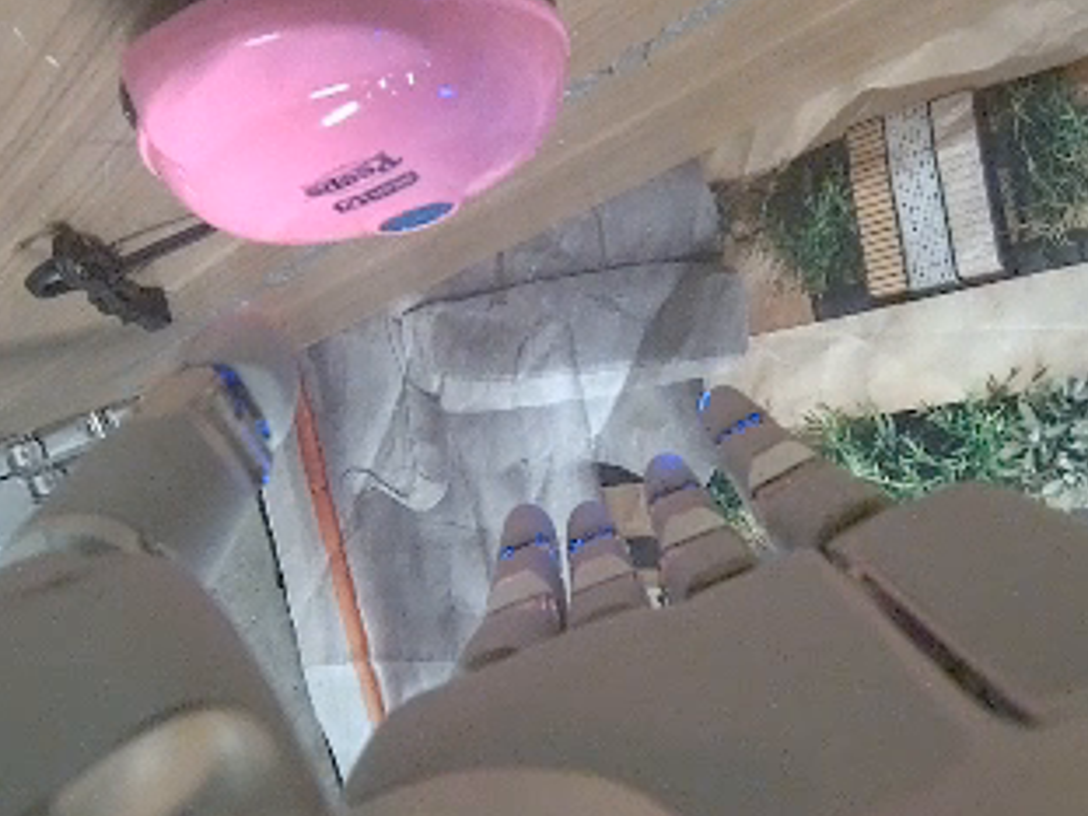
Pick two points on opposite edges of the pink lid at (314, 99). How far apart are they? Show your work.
True span: about 10.7 cm
Edges: (142, 141), (564, 40)
Apparent span = sqrt((564 - 142)^2 + (141 - 40)^2) = 434 px
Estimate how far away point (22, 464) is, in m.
0.503
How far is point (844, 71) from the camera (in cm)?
55.9
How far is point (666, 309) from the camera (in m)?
0.718
